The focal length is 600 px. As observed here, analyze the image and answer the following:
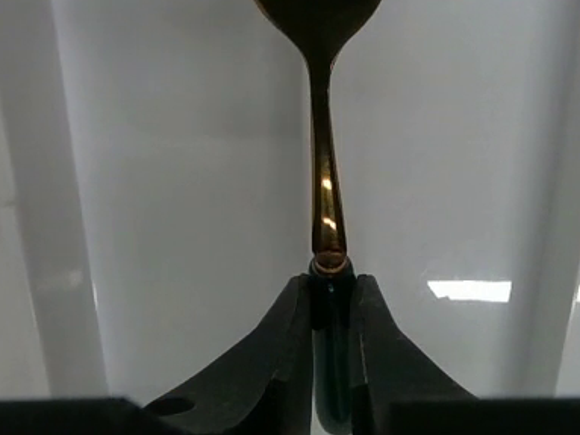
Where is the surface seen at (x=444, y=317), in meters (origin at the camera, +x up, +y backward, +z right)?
(-0.036, -0.210, 0.055)

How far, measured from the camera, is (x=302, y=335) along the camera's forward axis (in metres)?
0.105

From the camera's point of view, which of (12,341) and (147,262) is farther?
(12,341)

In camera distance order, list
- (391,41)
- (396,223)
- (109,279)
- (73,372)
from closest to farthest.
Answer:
1. (391,41)
2. (396,223)
3. (109,279)
4. (73,372)

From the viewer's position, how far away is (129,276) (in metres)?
0.217

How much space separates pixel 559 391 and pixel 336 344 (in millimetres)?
159

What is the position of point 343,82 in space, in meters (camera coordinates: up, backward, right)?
(0.041, -0.183, 0.016)

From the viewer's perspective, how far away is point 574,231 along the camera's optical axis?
19.3cm

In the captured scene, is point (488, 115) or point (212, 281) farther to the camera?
point (212, 281)

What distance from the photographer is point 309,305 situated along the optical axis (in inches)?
4.82

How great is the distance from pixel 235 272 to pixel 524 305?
103mm

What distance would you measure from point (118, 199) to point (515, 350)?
5.89 inches

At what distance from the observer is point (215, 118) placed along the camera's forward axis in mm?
192

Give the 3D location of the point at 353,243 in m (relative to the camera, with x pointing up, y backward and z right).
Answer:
(-0.009, -0.203, 0.022)

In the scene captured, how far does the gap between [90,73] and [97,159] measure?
28mm

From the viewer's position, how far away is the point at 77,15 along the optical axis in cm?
18.5

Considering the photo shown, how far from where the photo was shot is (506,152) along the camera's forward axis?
0.185m

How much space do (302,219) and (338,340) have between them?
0.337 ft

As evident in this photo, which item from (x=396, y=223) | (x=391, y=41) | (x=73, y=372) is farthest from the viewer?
(x=73, y=372)

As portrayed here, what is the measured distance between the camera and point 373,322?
108mm

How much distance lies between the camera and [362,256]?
0.204 metres

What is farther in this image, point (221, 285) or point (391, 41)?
point (221, 285)

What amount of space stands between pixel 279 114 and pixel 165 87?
0.036 m
